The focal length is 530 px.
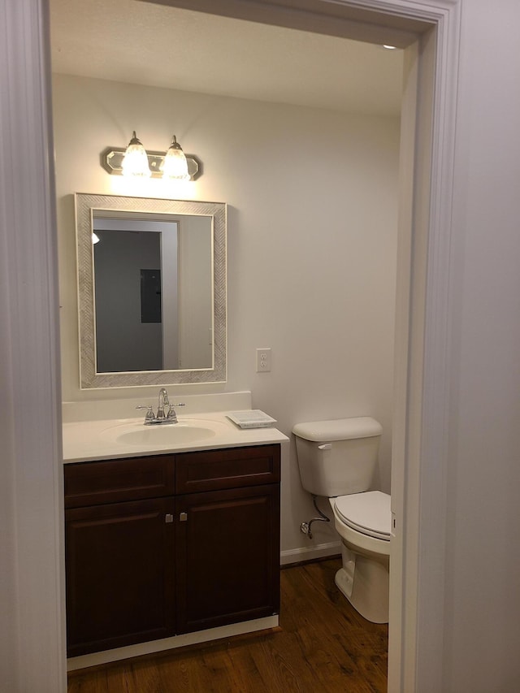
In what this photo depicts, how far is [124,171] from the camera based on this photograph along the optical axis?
239 cm

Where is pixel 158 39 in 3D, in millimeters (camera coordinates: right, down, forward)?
(-382, -1160, 1986)

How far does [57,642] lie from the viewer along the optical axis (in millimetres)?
1007

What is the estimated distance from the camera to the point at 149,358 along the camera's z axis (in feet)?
8.27

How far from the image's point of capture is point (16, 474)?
0.96 meters

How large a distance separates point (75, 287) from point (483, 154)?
5.94 feet

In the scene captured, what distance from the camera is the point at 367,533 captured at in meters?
2.30

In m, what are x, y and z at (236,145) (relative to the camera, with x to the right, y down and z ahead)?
(-0.12, -0.99, 2.59)

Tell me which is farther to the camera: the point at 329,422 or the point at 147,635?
the point at 329,422

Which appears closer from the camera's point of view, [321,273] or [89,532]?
[89,532]

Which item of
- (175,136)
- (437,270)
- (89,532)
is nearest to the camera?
(437,270)

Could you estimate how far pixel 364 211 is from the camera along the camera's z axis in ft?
9.49

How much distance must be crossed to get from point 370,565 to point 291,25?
2171 millimetres

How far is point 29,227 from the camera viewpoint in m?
0.93

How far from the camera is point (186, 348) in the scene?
2580 millimetres

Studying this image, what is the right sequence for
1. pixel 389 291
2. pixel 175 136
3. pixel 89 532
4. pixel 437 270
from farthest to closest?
pixel 389 291
pixel 175 136
pixel 89 532
pixel 437 270

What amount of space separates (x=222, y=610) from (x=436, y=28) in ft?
7.07

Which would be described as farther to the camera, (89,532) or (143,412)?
(143,412)

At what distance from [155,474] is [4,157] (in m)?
1.42

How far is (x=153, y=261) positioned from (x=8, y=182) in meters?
1.58

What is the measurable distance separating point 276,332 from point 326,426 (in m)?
0.56

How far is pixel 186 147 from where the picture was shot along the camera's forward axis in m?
2.50

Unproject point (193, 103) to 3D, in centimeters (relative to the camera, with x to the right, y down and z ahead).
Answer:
(-31, -115, 250)
